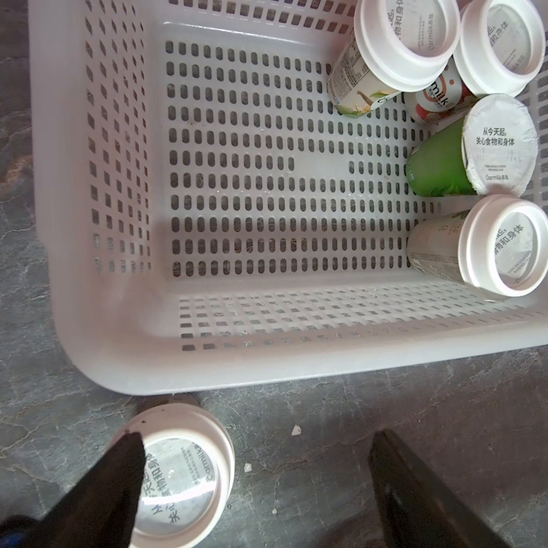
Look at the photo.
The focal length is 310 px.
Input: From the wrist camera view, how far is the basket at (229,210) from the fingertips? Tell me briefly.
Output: My estimate: 17.8 centimeters.
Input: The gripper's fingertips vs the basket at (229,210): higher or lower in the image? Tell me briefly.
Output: The gripper's fingertips are lower in the image.
